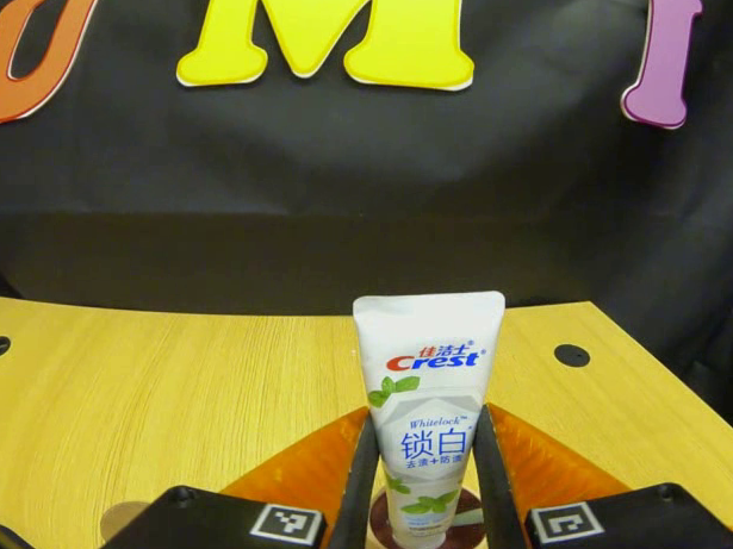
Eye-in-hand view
When point [474, 257] and point [703, 485] are compared by camera distance, the farther is point [474, 257].
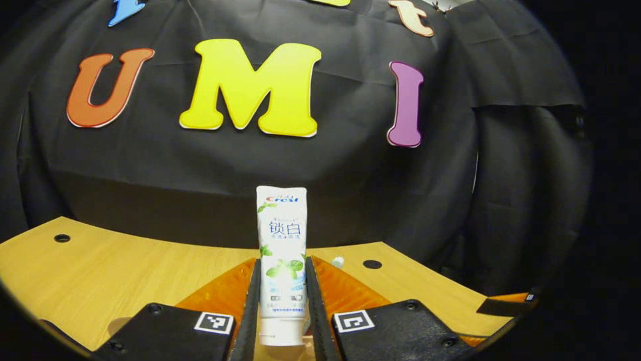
When point [439, 257] and point [431, 301] are compared by camera distance, the farther is point [439, 257].
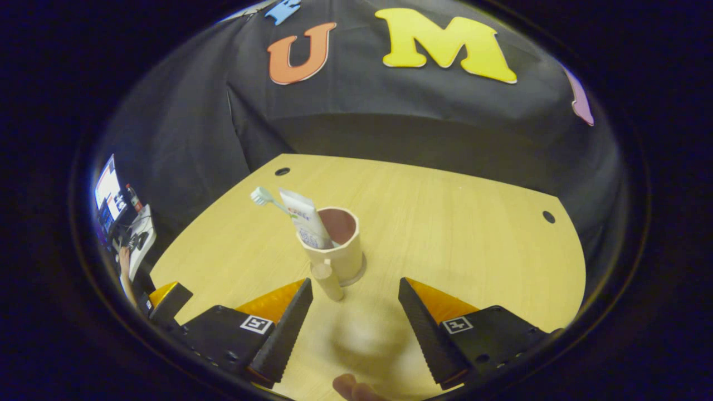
When point [238, 191] and point [493, 153] are compared by camera distance, the farther is point [238, 191].
